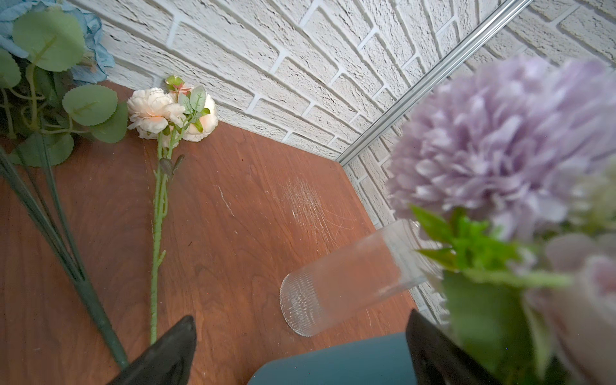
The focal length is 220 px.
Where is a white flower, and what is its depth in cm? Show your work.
Position in the image: (152, 108)
Edges: (155, 88), (157, 133)
Span in pixels = √((157 - 155)² + (133 - 88)²) = 45 px
Actual span ≈ 5.4 cm
Distance = focal length · actual span / span in pixels = 220 · 5.4 / 45 = 26.4 cm
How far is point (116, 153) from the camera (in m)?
0.261
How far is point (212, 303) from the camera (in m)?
0.245
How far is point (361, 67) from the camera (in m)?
0.518
